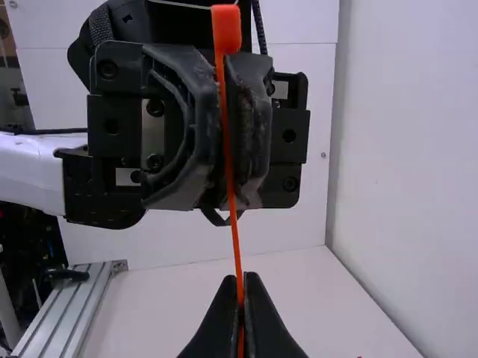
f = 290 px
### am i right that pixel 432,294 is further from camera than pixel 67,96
no

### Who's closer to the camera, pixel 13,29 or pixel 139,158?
pixel 139,158

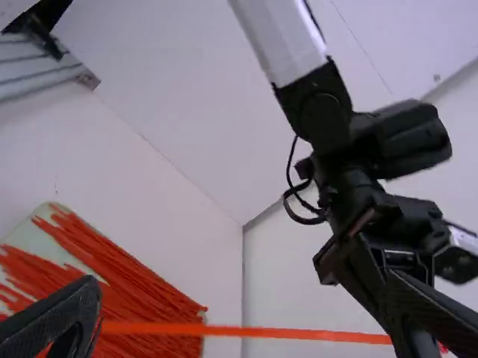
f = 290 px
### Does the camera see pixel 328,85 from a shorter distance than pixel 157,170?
yes

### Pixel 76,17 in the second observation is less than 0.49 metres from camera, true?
no

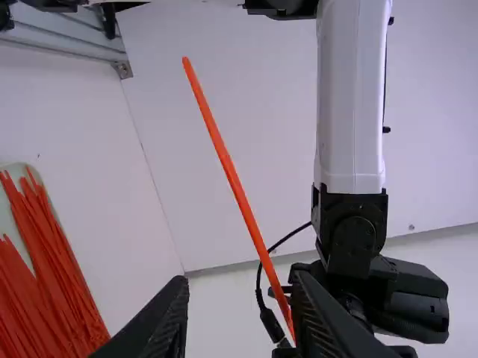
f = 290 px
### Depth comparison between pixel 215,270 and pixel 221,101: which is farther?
pixel 215,270

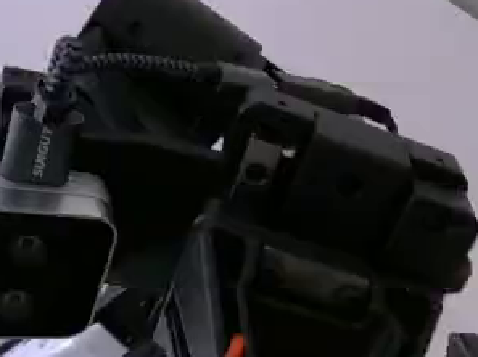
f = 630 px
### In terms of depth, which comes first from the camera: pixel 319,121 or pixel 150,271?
pixel 319,121

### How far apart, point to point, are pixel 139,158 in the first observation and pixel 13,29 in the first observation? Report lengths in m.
around 0.732 metres

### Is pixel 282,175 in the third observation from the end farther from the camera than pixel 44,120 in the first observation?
yes

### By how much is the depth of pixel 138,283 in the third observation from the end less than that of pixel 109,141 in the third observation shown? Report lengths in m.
0.152 metres

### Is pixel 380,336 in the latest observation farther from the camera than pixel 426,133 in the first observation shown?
no

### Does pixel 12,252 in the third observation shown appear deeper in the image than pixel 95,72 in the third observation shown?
no

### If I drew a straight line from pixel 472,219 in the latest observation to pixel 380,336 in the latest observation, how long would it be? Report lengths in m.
around 0.037 metres

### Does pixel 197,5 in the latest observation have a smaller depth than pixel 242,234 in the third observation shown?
yes

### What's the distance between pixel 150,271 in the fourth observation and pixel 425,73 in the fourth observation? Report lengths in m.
around 0.799 metres

